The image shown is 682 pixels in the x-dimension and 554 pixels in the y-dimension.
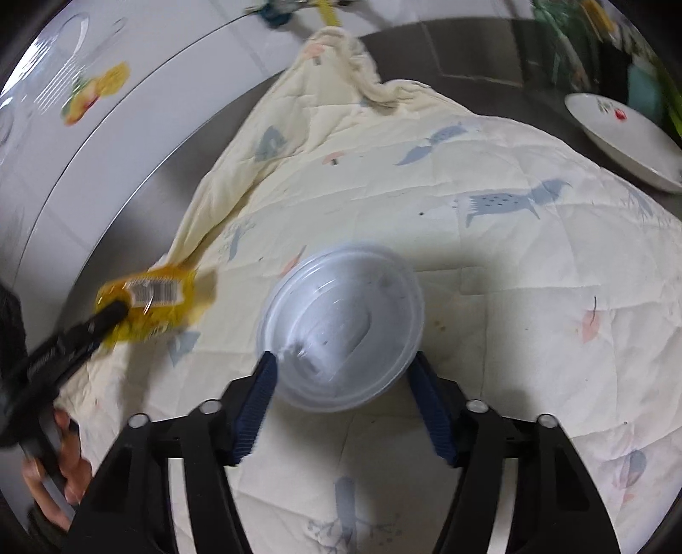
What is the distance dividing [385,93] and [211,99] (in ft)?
0.681

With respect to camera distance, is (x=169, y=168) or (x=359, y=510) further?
(x=169, y=168)

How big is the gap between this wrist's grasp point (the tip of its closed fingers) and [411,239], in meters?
0.086

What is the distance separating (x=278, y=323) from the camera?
13.8 centimetres

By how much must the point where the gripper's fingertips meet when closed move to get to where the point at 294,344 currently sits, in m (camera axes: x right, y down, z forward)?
(-0.024, -0.009, 0.003)

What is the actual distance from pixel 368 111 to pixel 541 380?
1.083 feet

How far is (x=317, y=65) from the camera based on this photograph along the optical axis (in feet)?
0.713

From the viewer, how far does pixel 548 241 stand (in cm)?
11.5

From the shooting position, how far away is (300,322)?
138 mm

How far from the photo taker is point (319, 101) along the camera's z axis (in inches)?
10.03

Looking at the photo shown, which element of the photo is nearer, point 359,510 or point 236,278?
point 359,510

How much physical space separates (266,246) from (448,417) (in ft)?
0.651

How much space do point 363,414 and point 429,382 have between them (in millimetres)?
44

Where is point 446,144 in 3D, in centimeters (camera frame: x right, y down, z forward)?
(9.6, -13.1, 19.6)

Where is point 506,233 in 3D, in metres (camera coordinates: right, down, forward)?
(0.098, -0.033, 0.130)

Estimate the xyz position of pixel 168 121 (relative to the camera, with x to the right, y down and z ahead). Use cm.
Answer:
(-20.3, -19.9, 21.3)

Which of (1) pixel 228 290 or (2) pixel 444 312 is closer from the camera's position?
(2) pixel 444 312

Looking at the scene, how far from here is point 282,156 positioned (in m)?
0.276

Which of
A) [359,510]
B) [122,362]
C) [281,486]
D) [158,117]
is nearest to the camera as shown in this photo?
[359,510]

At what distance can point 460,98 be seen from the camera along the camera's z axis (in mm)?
263

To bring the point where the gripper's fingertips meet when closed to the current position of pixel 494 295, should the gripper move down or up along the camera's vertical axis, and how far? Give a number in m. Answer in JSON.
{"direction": "up", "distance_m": 0.034}

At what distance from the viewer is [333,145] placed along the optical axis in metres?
0.277

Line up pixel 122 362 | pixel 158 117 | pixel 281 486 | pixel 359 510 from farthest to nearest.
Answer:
pixel 122 362, pixel 158 117, pixel 281 486, pixel 359 510

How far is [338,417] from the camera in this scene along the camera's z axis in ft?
0.397

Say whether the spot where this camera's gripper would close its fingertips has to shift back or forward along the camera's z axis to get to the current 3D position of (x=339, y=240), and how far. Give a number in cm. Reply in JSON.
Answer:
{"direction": "forward", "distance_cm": 5.7}

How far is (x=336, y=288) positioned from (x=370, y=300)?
21 millimetres

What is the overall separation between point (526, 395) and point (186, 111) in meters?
0.393
